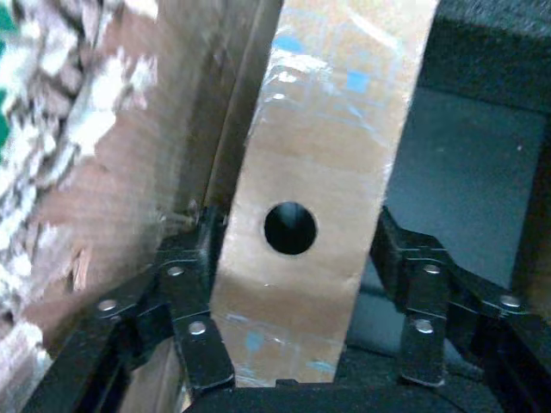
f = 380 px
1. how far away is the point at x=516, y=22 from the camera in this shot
21.2 cm
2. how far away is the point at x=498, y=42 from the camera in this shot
22.6 cm
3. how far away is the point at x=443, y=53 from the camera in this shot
25.1 cm
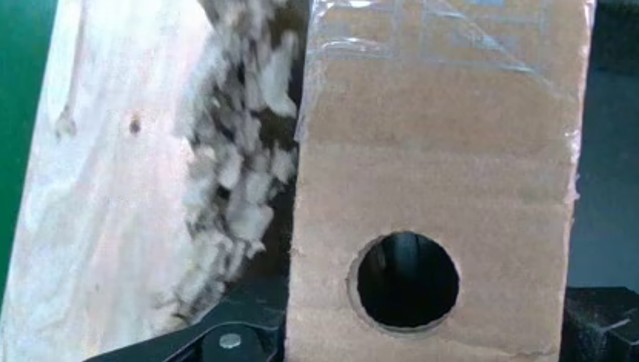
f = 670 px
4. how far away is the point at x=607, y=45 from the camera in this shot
34.4 cm
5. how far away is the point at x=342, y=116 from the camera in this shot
13.1 cm
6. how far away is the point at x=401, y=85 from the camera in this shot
13.0 cm
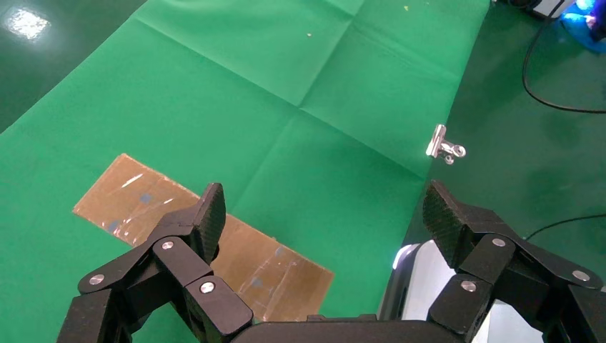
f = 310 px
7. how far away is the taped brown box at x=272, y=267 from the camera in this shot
45.1 cm
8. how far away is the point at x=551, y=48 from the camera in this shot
202.2 cm
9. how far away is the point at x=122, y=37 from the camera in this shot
53.6 cm
